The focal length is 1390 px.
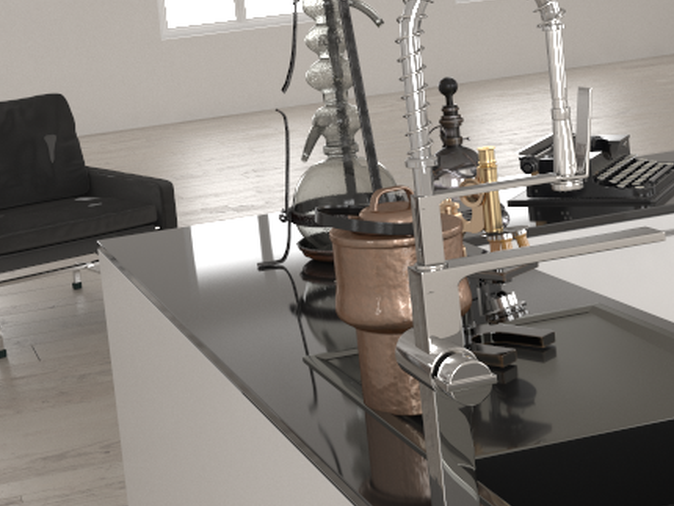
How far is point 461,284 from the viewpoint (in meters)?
1.78

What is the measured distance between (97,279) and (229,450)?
15.8ft

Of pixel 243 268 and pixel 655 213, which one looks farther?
pixel 655 213

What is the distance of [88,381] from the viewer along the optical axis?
517 cm

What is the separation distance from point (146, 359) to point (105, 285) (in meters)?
0.42

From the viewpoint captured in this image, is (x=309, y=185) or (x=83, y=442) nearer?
(x=309, y=185)

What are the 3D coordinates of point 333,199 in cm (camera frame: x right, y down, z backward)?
(-1, -10, -262)

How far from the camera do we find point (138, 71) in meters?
13.3

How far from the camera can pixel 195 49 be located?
13471 millimetres

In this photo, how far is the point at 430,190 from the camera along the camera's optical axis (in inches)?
54.7

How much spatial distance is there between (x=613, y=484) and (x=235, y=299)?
909mm

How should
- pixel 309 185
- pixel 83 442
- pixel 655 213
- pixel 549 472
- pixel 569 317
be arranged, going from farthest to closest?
pixel 83 442, pixel 655 213, pixel 309 185, pixel 569 317, pixel 549 472

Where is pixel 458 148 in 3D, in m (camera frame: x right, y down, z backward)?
(0.24, -0.21, -2.84)

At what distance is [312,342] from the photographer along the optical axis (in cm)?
216

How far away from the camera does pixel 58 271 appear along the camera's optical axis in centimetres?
610

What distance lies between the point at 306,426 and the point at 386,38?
12.6 metres

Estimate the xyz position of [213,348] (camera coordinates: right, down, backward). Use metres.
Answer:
(-0.19, 0.15, -2.17)

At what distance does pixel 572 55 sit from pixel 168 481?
12.7 metres

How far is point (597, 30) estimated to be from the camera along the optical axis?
1489cm

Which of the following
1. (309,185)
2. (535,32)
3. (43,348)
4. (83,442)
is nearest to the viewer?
(309,185)

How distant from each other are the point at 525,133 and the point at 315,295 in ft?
26.6

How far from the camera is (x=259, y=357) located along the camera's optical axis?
210 centimetres

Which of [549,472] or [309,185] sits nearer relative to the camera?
[549,472]
